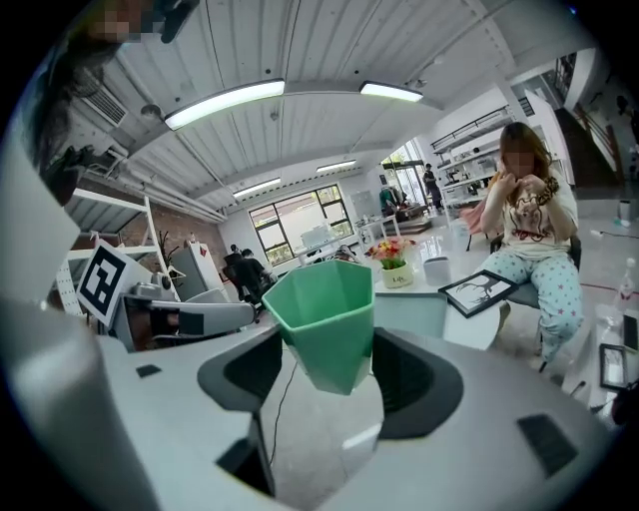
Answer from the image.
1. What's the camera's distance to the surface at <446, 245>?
218.9 cm
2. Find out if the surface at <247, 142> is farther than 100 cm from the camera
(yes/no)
yes
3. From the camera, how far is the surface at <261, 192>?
416.8 cm
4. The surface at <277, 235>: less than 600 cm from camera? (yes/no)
yes
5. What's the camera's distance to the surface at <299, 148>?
287.7 cm
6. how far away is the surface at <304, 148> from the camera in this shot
293.5 cm
